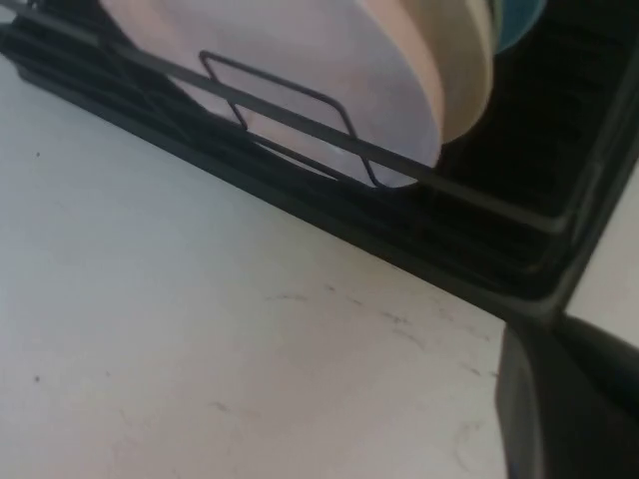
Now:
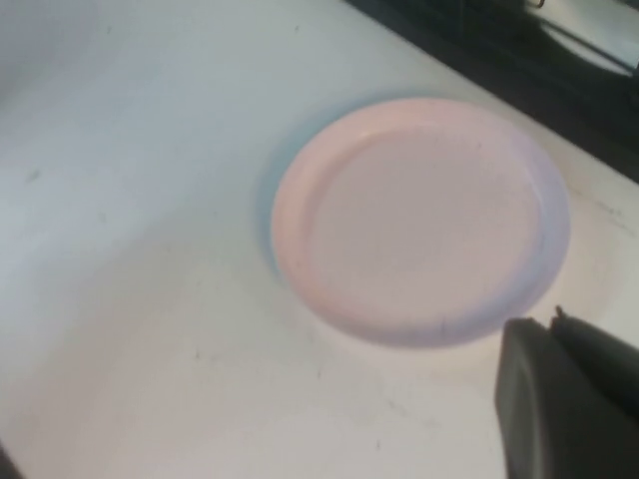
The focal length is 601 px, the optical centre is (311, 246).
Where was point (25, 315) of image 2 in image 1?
out of view
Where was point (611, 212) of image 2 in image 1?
[398, 329]
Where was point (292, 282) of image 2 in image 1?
out of view
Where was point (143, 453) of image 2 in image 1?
out of view
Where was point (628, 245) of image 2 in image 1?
[421, 370]
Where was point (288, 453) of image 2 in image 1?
out of view
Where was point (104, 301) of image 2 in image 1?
out of view
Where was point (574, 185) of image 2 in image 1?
[355, 302]
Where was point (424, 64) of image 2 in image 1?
[183, 181]
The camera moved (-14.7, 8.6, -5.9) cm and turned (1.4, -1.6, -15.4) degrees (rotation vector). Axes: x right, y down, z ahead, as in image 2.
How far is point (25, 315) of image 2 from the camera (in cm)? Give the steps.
Same point in image 1: out of view, so can't triangulate
Depth ~ 42.7 cm
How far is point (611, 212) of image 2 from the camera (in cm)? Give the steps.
Same point in image 1: (398, 329)
Lens distortion: small
With the camera's turn undone = (398, 329) rotated by (-1.4, 1.6, 15.4) degrees = (388, 367)
Shift in x = 388 - 611 = -223 px
Pixels from centre = 388 - 311 = 77 px
Depth = (focal length * move right - pixels from centre * move ahead) / shift = (601 * (-14.7) - 77 * (-5.9)) / (-223) = (-8834.7 - (-454.3)) / (-223) = -8380.4 / (-223) = 37.6 cm
